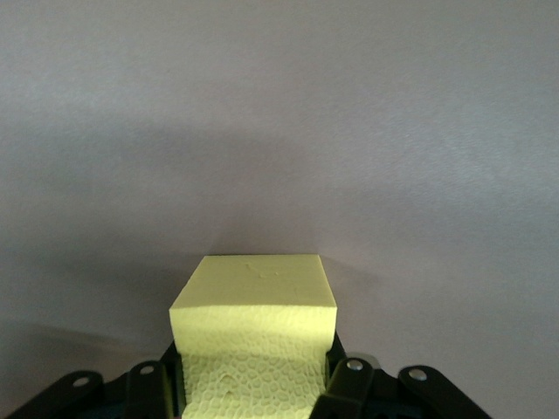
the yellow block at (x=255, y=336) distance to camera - 12 cm
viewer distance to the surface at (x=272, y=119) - 17 cm
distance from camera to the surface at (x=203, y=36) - 16 cm
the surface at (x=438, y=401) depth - 9 cm
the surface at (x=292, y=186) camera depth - 17 cm
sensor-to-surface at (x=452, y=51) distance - 16 cm
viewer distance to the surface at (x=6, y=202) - 18 cm
